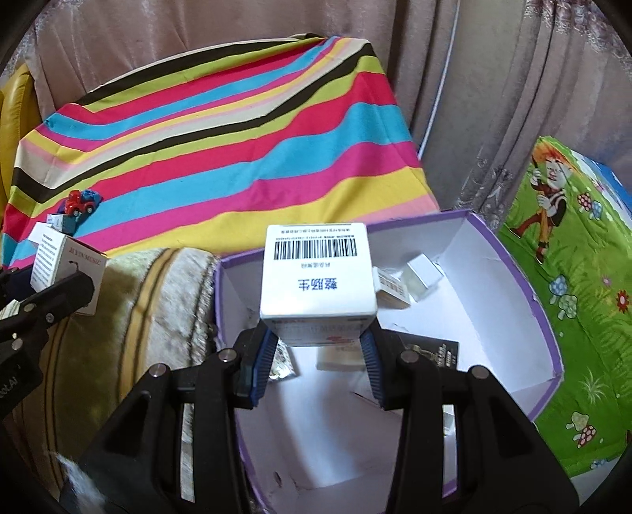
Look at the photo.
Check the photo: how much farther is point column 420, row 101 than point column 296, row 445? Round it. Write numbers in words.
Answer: Thirteen inches
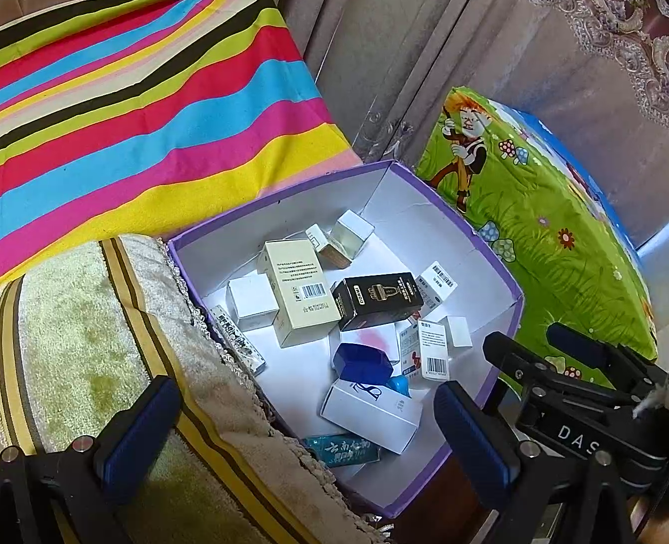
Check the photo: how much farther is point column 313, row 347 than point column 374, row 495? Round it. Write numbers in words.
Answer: Five inches
